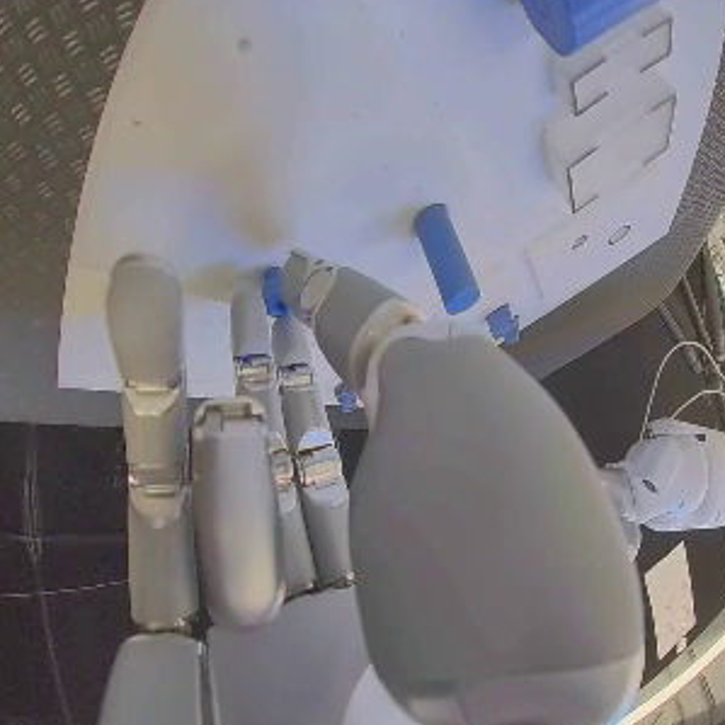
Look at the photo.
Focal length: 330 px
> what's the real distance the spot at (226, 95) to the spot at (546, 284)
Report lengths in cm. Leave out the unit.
27.3
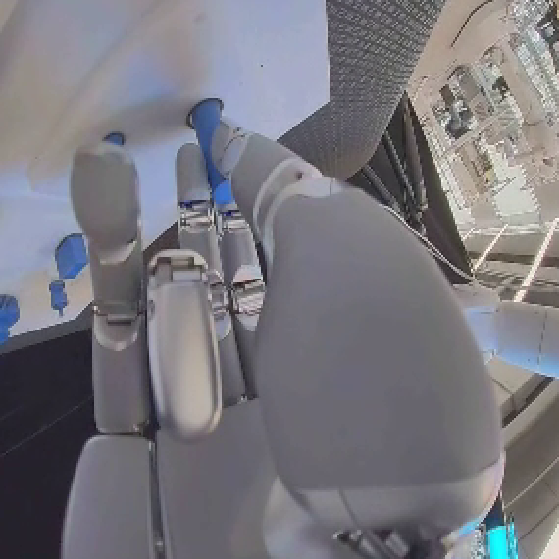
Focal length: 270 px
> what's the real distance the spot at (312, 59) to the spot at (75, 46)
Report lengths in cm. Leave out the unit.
14.0
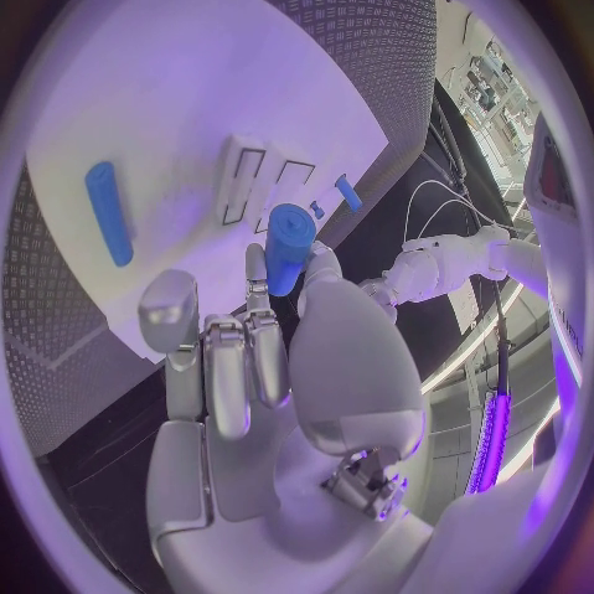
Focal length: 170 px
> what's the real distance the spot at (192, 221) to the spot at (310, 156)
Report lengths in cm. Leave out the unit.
12.0
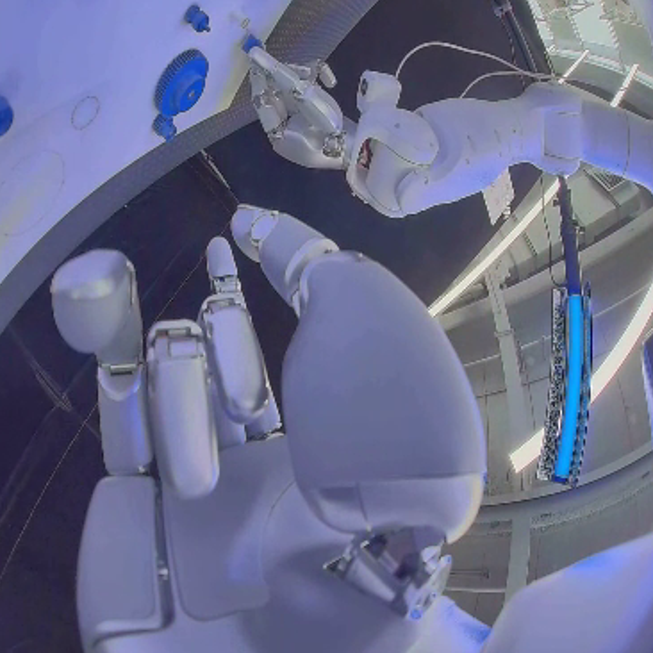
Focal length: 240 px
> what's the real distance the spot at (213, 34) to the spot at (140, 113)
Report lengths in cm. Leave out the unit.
9.2
